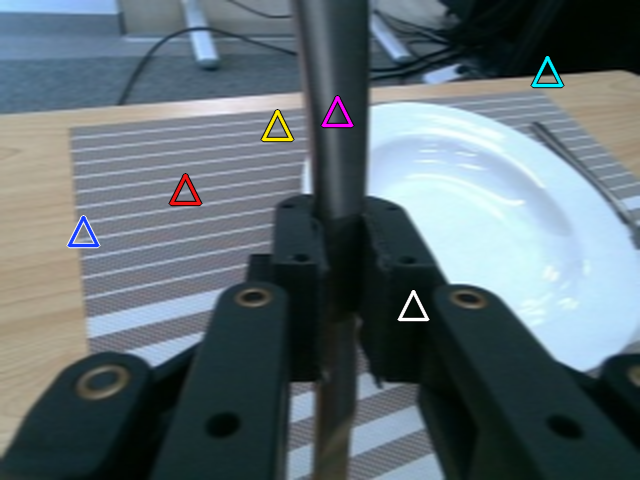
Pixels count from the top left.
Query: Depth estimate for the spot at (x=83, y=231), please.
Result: 244 mm.
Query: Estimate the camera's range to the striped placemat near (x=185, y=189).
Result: 278 mm.
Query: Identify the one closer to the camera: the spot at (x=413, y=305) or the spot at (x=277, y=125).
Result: The spot at (x=413, y=305).
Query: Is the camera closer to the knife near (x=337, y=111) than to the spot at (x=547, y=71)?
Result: Yes.
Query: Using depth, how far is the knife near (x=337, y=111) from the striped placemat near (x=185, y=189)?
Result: 214 mm.
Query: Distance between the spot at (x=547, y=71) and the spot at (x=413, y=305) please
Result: 1670 mm.
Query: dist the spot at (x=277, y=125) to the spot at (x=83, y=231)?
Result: 161 mm.
